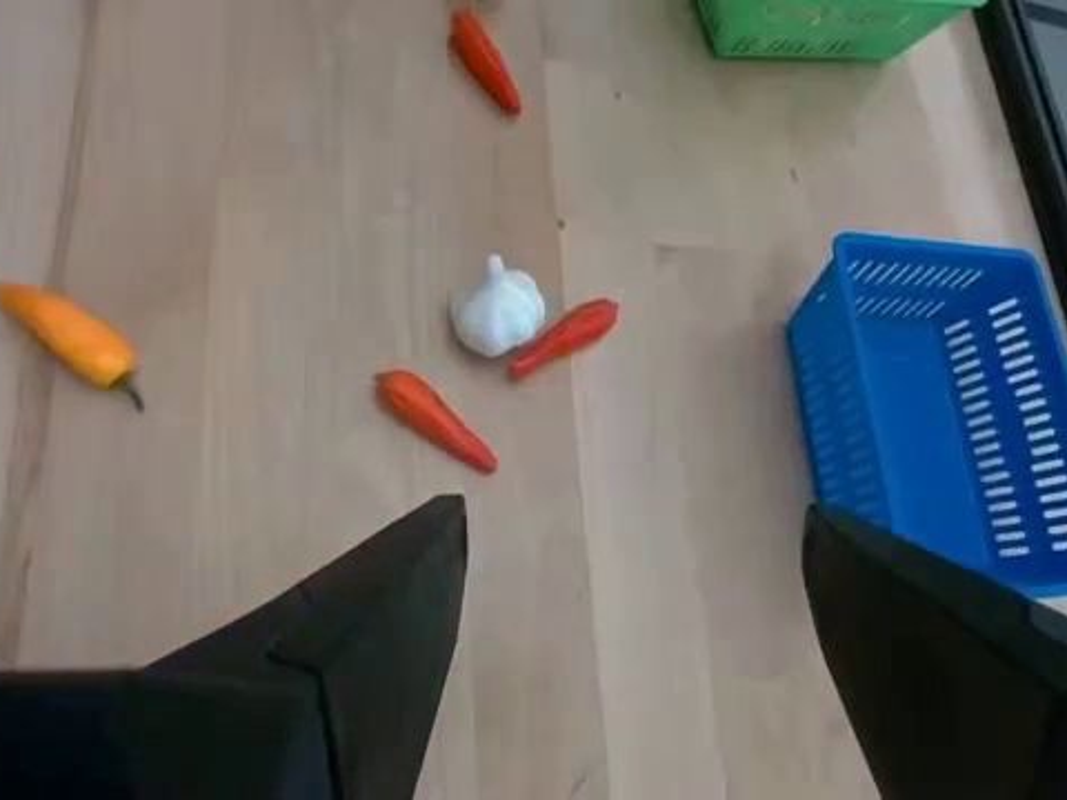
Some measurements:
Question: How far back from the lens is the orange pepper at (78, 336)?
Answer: Depth: 9.4 inches.

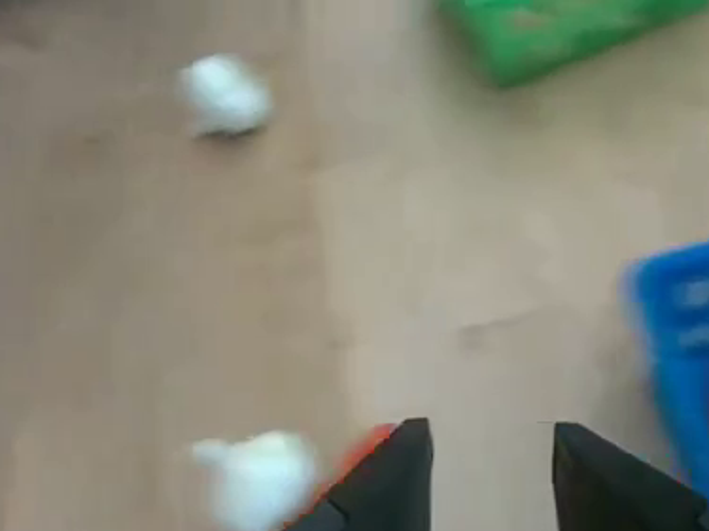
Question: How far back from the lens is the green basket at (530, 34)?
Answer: Depth: 10.3 inches.

